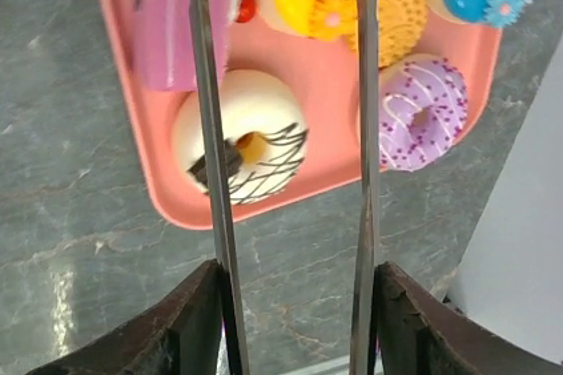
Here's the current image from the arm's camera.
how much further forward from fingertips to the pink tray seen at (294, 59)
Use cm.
14.8 centimetres.
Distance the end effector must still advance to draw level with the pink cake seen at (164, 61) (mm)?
99 millimetres.
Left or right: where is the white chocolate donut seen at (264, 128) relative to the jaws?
Left.
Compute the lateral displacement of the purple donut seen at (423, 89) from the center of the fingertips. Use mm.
Right by 68 millimetres.
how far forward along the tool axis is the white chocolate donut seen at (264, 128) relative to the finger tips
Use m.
0.104 metres.
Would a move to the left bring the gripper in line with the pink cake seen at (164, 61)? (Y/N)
Y.
